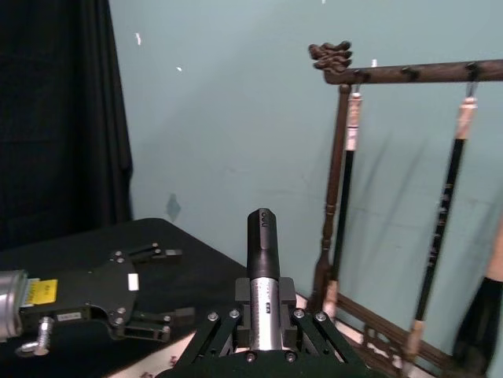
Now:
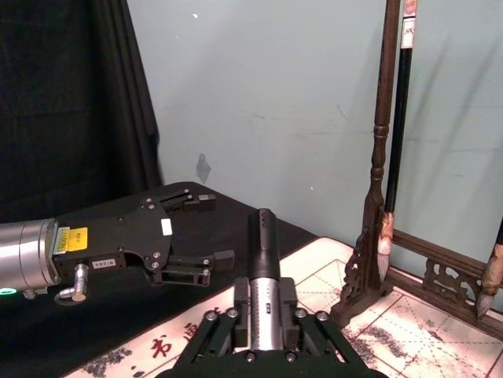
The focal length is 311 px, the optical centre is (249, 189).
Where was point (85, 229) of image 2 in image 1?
[54, 281]
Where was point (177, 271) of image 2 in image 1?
[139, 327]
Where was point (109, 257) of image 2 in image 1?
[75, 310]
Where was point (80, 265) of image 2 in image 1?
[46, 318]
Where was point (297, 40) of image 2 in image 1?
[268, 109]
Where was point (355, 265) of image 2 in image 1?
hidden
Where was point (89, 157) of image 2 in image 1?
[59, 186]
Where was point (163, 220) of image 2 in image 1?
[130, 275]
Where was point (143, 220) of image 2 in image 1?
[111, 275]
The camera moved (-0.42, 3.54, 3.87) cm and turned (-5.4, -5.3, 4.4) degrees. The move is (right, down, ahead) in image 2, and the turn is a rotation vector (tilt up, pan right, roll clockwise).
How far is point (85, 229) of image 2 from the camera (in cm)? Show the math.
In image 1: (54, 281)
Lens distortion: small
Without the rotation = (54, 281) rotated by (5.4, 5.3, -4.4) degrees = (102, 259)
Disparity in y = 259 - 229 = 30 px
Pixels from centre = 259 - 189 = 70 px
Depth = (focal length * move down - pixels from centre * move ahead) / disparity = (311 * 3.54 - 70 * 3.87) / 30 = (1100.94 - 270.9) / 30 = 830.04 / 30 = 27.7 cm
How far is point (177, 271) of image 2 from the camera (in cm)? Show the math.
In image 1: (139, 327)
Lens distortion: small
Without the rotation = (139, 327) rotated by (5.4, 5.3, -4.4) degrees = (183, 297)
Disparity in y = 297 - 271 = 26 px
Pixels from centre = 297 - 189 = 108 px
Depth = (focal length * move down - pixels from centre * move ahead) / disparity = (311 * 3.54 - 108 * 3.87) / 26 = (1100.94 - 417.96) / 26 = 682.98 / 26 = 26.3 cm
